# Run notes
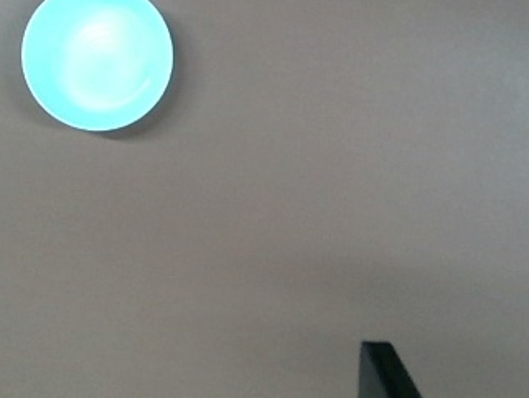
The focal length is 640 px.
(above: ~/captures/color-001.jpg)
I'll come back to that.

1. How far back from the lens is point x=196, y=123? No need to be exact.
Roughly 55 centimetres from the viewpoint.
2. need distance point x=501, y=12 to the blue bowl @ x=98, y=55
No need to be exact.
Best guess: 36 centimetres.
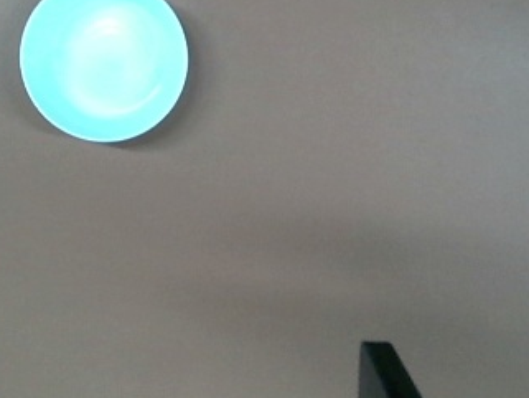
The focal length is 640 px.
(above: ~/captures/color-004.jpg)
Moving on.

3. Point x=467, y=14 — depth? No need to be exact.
I'd say 51 centimetres.
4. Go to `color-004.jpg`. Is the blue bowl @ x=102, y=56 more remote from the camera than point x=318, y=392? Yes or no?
no
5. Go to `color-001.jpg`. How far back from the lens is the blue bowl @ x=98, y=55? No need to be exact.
I'd say 52 centimetres.
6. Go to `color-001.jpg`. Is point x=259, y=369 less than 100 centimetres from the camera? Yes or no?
yes
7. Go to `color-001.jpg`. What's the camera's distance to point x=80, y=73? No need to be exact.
Looks like 52 centimetres.
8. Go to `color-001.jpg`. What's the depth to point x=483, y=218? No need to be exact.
Maybe 60 centimetres.
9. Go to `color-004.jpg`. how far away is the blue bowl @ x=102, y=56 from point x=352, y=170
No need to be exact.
Somewhere around 22 centimetres.
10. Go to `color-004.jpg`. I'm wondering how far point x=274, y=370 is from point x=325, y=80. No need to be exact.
I'd say 24 centimetres.
